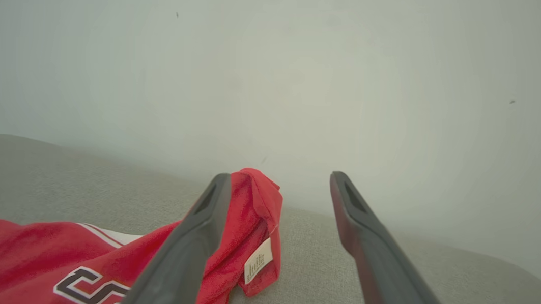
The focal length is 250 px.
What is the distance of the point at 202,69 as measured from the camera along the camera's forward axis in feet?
1.642

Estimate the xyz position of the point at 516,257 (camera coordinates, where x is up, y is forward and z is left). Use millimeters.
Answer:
(-204, 413, -479)

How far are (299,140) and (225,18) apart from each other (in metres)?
0.251

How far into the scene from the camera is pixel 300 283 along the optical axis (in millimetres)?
245

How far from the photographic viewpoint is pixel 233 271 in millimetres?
206

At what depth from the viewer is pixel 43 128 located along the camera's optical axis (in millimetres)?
686

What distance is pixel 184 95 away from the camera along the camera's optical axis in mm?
529

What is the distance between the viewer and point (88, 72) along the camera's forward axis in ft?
1.917

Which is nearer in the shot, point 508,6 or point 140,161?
point 508,6

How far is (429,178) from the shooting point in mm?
428

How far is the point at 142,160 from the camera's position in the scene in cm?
61.5

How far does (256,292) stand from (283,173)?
30.4 cm

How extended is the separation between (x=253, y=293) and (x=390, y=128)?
1.150ft

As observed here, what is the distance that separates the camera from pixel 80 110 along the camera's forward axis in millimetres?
625

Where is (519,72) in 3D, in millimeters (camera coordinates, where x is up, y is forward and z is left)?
(122, 342, -376)

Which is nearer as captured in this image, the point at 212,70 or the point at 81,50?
the point at 212,70

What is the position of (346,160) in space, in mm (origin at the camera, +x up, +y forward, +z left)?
(-17, 467, -147)

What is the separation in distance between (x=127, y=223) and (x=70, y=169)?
20.6cm

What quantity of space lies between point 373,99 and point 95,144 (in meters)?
0.654

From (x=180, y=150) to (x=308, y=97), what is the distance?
1.020ft

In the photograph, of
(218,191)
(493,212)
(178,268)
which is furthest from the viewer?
(493,212)

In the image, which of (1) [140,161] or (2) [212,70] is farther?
(1) [140,161]

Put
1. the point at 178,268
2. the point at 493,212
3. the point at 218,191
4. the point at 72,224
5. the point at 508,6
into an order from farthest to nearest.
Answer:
1. the point at 493,212
2. the point at 508,6
3. the point at 72,224
4. the point at 218,191
5. the point at 178,268
